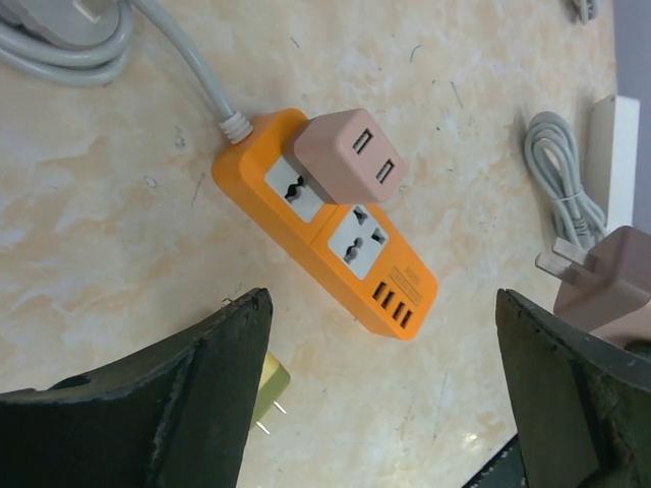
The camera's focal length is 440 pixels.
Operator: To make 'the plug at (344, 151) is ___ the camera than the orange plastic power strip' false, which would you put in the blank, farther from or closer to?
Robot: Farther from
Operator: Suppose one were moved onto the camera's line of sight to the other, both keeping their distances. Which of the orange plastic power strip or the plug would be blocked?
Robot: The orange plastic power strip
